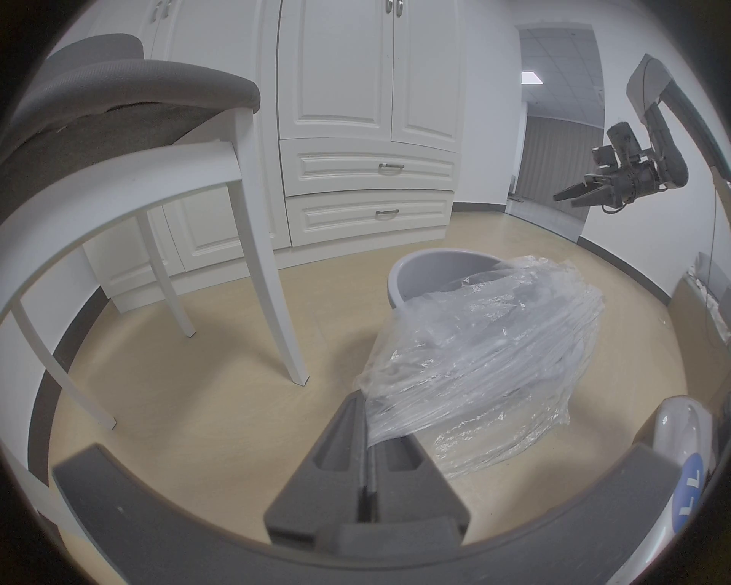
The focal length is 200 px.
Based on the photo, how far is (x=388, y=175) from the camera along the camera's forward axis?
686mm

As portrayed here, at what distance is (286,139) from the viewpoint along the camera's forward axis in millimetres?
482

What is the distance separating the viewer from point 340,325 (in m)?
0.486

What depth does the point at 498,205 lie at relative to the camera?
6.249 ft

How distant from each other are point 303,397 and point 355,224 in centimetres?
63.6

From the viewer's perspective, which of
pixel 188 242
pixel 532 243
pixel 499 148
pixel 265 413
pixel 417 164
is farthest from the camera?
pixel 499 148

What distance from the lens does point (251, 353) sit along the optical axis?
0.403m

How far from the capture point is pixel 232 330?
1.507 feet

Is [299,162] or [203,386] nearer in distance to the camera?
[203,386]

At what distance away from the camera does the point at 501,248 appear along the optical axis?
977mm

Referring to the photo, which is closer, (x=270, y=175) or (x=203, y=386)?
(x=203, y=386)

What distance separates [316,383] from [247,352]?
0.188 meters

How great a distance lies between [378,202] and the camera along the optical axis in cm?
74.1

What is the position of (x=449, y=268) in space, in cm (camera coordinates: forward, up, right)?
(29.7, 3.9, 13.3)

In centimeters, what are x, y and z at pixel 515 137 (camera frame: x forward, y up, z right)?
(147.8, 172.6, 167.0)

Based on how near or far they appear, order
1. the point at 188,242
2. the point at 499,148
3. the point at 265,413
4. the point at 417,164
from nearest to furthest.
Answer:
the point at 265,413, the point at 188,242, the point at 417,164, the point at 499,148

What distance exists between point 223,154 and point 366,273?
1.945ft

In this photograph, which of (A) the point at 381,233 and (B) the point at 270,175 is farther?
(A) the point at 381,233

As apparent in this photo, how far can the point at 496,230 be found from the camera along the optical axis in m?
1.269

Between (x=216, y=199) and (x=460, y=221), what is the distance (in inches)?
59.58

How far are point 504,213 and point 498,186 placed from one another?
334 mm

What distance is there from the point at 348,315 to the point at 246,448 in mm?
372

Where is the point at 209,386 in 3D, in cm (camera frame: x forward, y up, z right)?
(32.0, -19.3, -32.4)
